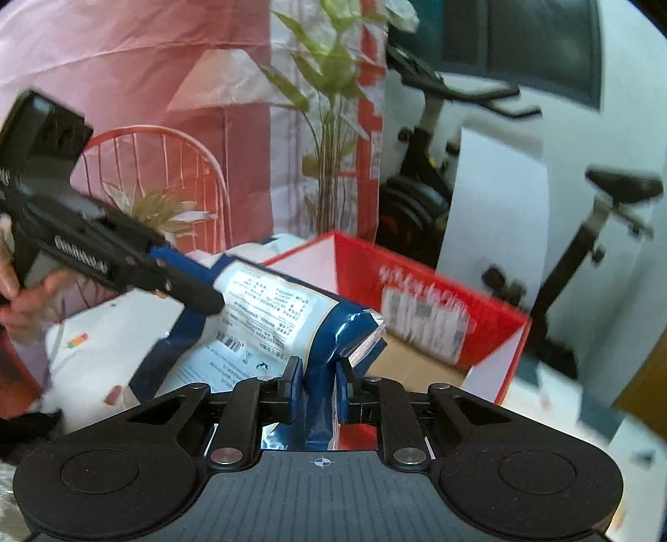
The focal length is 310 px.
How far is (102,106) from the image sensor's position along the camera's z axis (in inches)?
13.87

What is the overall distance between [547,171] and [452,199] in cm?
43.5

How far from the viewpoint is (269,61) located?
517mm

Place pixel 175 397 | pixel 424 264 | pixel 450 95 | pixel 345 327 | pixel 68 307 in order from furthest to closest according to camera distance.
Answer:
pixel 424 264, pixel 450 95, pixel 68 307, pixel 345 327, pixel 175 397

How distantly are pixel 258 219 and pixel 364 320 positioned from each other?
0.62 meters

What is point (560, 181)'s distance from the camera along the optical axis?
782mm

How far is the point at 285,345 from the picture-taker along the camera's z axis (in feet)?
0.50

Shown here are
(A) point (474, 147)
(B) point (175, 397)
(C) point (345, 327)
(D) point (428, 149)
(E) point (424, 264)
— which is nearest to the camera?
(B) point (175, 397)

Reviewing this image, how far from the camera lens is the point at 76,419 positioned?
30.9 centimetres

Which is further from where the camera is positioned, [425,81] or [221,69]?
[425,81]

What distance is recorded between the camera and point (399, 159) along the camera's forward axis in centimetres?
96.8

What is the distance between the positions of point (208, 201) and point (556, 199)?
42.77 inches

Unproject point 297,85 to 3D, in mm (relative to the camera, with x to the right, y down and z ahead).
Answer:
(-46, -469, 593)

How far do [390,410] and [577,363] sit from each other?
134.4cm

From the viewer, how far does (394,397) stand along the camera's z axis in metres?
0.08

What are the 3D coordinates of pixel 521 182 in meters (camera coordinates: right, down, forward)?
(0.627, -0.339, 0.771)

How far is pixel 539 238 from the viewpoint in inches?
29.81

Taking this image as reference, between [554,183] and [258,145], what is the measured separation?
0.97 meters

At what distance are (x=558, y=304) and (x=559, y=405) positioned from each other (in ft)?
2.71

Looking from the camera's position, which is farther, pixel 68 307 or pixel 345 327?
pixel 68 307

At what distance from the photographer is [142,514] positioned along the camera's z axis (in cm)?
3.6

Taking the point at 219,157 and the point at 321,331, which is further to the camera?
the point at 219,157

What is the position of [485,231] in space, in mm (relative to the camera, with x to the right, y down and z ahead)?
(484, -179, 802)
